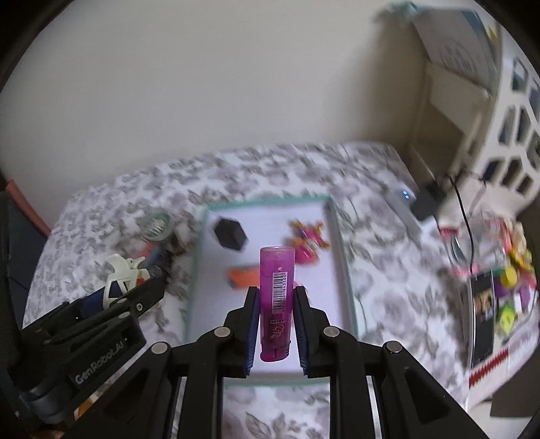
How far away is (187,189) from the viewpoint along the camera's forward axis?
1.472 ft

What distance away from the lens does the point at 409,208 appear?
32.4 cm

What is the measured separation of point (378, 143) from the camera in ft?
1.58

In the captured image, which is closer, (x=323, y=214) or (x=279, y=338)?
(x=279, y=338)

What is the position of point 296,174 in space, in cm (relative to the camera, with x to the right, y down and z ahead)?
(4.9, -14.0, 43.8)

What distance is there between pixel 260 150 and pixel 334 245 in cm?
32.4

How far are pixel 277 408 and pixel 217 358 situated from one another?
231 mm

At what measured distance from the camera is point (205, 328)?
27.5 cm

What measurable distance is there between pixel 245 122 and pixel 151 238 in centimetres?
36.2

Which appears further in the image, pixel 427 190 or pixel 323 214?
pixel 323 214

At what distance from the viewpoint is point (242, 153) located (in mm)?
505

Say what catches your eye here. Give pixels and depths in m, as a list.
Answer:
- purple tube (275,301): 0.111 m

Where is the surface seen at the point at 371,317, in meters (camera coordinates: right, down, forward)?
(0.141, 0.114, 0.262)

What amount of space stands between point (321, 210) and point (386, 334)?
23.9cm

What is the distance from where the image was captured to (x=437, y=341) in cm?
21.7

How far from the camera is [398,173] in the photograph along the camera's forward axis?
16.44 inches

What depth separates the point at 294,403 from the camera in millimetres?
208

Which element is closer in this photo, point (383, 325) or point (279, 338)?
point (279, 338)
